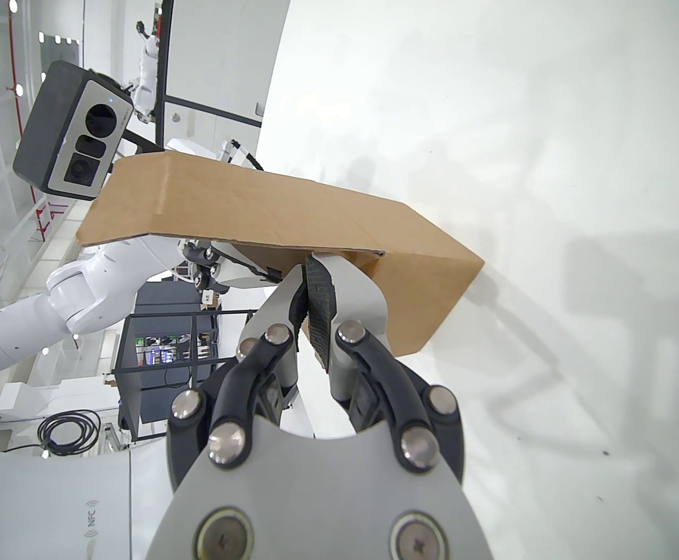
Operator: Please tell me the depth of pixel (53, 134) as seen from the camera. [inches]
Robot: About 4.8 inches.
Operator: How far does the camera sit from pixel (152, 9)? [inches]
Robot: About 172.4 inches.
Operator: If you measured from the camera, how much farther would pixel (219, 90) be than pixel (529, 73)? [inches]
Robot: About 20.9 inches.
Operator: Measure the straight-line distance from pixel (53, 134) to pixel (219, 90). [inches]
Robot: About 27.0 inches.
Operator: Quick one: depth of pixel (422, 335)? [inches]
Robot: About 6.6 inches.
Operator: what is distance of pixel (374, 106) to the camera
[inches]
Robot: About 9.2 inches.
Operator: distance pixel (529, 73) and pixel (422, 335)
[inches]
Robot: About 6.3 inches.
